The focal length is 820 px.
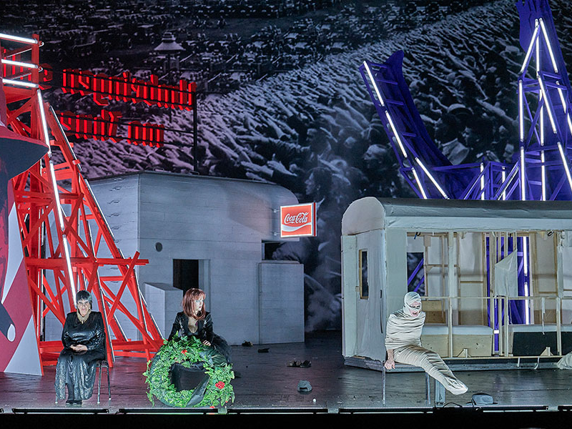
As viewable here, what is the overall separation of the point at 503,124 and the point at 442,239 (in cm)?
1816

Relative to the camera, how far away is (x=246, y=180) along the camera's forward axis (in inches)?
835

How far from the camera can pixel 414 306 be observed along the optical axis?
9501mm

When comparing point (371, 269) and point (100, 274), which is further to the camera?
point (100, 274)

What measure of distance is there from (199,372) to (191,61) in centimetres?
2706

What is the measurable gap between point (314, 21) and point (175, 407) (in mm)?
27300

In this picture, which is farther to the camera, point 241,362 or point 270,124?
point 270,124

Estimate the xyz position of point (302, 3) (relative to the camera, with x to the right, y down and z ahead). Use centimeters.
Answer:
(70, -873, 3414)

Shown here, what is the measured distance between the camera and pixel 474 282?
1510 cm

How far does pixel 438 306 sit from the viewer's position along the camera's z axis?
15.7 m

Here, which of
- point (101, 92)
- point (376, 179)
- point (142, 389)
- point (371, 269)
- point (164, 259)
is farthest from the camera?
point (376, 179)

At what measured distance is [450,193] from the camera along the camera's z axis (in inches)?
883

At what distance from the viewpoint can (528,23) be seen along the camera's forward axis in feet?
65.9

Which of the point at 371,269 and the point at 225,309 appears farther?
the point at 225,309

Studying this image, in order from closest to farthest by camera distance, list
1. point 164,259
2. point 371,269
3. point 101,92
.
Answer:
point 371,269
point 164,259
point 101,92

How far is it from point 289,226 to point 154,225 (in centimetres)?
368

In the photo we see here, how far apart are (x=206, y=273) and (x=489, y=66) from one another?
704 inches

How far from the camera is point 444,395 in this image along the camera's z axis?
368 inches

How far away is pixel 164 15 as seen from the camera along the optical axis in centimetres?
3436

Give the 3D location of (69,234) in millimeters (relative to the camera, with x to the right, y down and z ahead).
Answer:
(-3884, 366, 14730)

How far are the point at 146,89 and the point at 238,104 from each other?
9893 mm

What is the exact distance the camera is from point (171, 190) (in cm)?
1923

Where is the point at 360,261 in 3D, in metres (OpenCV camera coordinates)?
(1.26, 0.80, 14.04)
